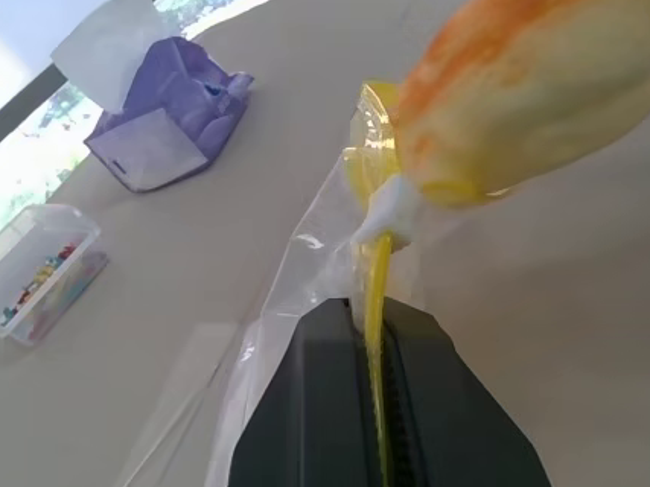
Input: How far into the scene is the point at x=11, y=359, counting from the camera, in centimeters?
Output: I'd say 41 centimeters.
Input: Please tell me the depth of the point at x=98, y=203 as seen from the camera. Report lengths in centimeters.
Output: Depth: 54 centimeters.
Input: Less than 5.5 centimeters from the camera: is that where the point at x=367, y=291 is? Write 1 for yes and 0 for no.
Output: 0
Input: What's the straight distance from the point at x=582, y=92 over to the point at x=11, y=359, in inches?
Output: It comes to 16 inches.
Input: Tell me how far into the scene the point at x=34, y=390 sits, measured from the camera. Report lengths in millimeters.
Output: About 362 millimeters.
